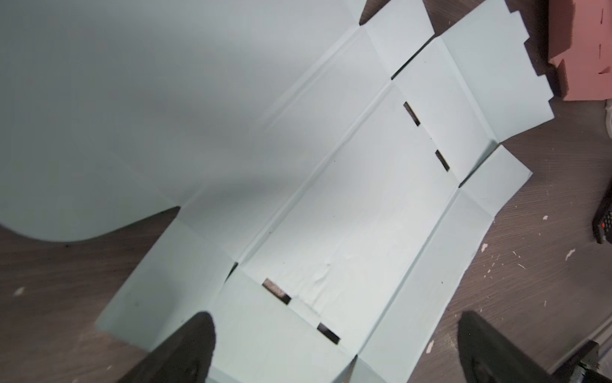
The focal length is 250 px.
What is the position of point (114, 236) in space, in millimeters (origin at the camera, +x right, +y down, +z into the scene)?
(-81, 18, 119)

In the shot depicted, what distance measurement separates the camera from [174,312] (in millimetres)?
131

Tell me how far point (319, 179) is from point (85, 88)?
0.110 m

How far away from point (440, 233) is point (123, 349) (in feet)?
0.667

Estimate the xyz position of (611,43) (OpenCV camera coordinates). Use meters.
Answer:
(0.458, -0.207, 0.322)

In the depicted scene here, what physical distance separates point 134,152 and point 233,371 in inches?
4.62

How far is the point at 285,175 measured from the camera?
0.145 metres

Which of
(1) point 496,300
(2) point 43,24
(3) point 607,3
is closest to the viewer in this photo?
(2) point 43,24

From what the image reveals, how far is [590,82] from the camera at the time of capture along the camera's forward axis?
305 mm

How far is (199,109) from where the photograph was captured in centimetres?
12.5

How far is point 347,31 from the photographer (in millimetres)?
150

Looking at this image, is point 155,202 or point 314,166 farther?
point 314,166

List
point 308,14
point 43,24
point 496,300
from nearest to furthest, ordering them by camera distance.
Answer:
point 43,24 < point 308,14 < point 496,300

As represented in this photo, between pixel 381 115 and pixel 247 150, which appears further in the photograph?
pixel 381 115

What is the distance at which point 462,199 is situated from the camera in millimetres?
205

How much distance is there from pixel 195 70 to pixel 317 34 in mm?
69

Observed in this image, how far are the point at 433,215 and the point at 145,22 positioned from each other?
0.694ft

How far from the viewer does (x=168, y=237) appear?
0.414 ft

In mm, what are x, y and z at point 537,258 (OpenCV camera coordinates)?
(292, 80, 290)

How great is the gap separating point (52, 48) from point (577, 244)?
0.573 m

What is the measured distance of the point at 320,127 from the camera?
0.492 feet

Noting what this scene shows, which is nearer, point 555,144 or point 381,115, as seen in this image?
point 381,115

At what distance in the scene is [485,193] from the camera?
20.7 centimetres
